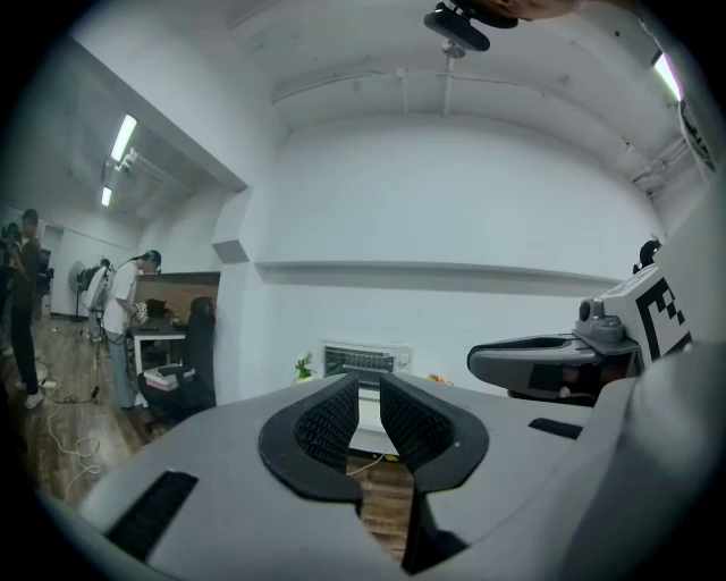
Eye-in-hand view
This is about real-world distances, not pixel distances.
The spot at pixel column 294, row 222 and the spot at pixel column 480, row 318 are 1514 millimeters apart.
The spot at pixel column 489, row 306 and the spot at pixel column 414, row 235 are 700 millimeters apart.
The spot at pixel column 363, row 270 and the spot at pixel column 421, row 229 are 483 millimeters apart.
Judging by eye, the spot at pixel column 414, row 235 is 1024 millimeters from the camera.
The range from the camera to the spot at pixel column 480, row 318 is 1020 millimeters.
In this image, the depth of the spot at pixel column 488, row 293 is roughly 1030 millimeters.
Between the spot at pixel column 294, row 222 and the spot at pixel column 489, row 306, the one that comes first in depth is the spot at pixel column 489, row 306.
